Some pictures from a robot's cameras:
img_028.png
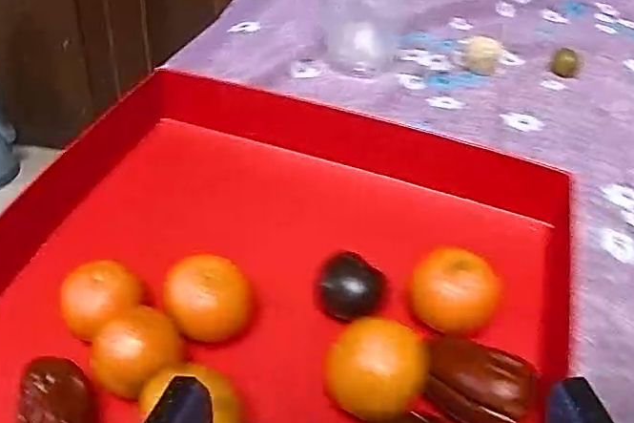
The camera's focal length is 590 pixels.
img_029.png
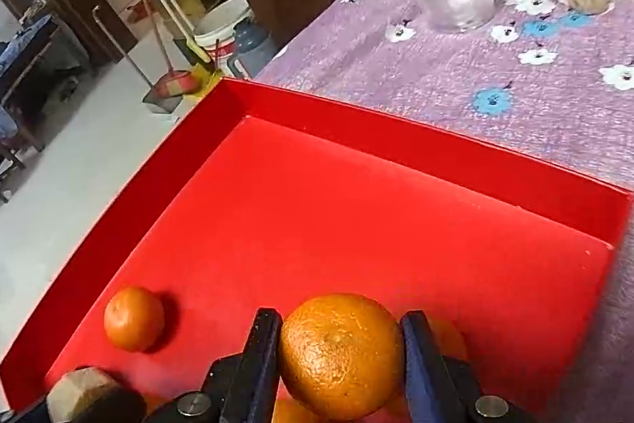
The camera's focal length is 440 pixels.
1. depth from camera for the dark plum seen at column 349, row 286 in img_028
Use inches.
8.9
